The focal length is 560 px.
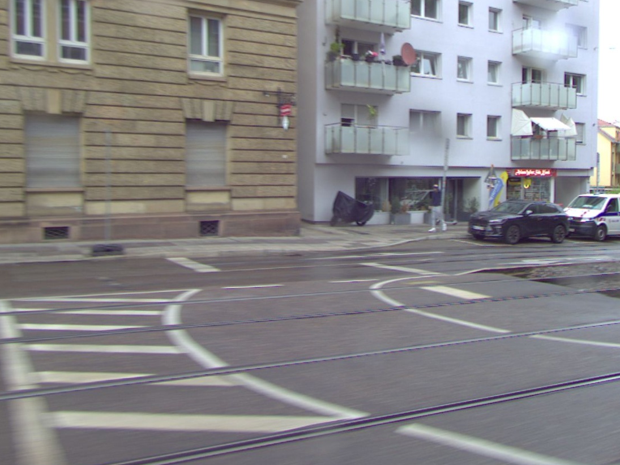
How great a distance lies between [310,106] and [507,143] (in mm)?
11969

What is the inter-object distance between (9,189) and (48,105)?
2446mm

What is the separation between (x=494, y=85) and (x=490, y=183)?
502 cm

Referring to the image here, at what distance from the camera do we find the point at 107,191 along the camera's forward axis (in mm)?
16419

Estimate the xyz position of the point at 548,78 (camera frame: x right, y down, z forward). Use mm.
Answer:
(13421, -8343, 30745)

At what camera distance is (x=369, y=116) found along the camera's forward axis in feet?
82.9

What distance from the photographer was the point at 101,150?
16.2 m

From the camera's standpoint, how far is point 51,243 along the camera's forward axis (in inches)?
576

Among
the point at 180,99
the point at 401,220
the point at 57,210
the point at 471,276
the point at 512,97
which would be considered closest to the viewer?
the point at 471,276

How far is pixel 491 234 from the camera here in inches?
845

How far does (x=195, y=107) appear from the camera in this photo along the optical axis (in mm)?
17476

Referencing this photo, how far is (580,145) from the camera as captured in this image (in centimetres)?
3250

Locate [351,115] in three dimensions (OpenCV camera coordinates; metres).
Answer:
(1.89, -5.05, 24.79)

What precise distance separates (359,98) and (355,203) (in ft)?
15.3

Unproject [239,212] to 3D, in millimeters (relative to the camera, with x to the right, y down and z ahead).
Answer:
(-2337, -644, 18394)

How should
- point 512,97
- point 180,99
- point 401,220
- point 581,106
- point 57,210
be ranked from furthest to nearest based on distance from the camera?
point 581,106, point 512,97, point 401,220, point 180,99, point 57,210

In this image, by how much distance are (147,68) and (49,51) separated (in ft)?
8.74

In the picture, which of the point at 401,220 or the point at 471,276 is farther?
the point at 401,220

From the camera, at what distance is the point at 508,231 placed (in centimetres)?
2095

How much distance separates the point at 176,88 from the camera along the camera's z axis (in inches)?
674

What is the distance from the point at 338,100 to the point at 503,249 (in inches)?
444

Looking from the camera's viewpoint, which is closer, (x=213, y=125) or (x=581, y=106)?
(x=213, y=125)

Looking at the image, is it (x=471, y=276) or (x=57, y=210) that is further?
(x=57, y=210)
